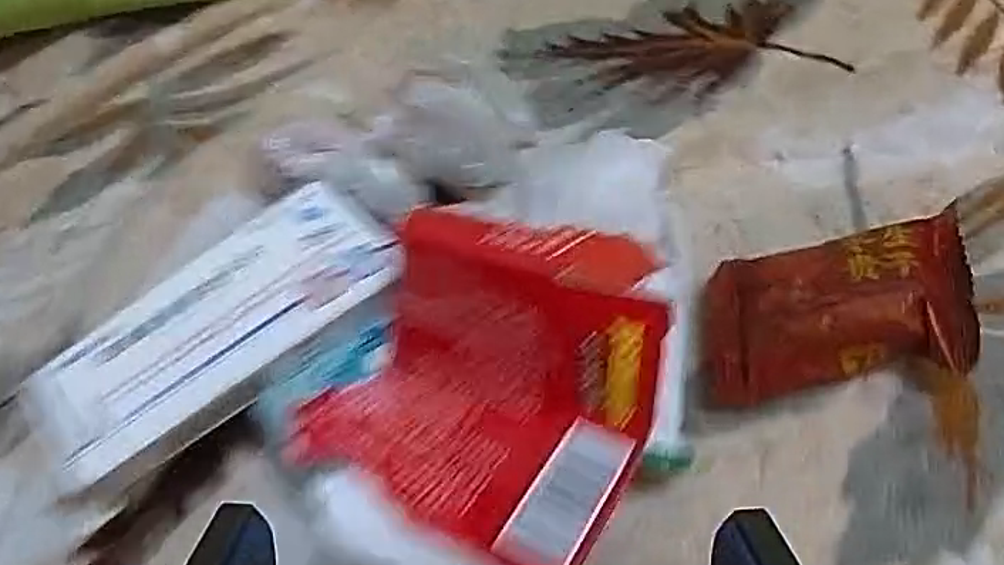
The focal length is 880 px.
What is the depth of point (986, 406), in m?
0.198
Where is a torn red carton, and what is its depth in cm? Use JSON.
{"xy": [509, 413], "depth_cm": 20.0}
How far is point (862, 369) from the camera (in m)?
0.218
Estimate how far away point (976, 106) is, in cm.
27.9
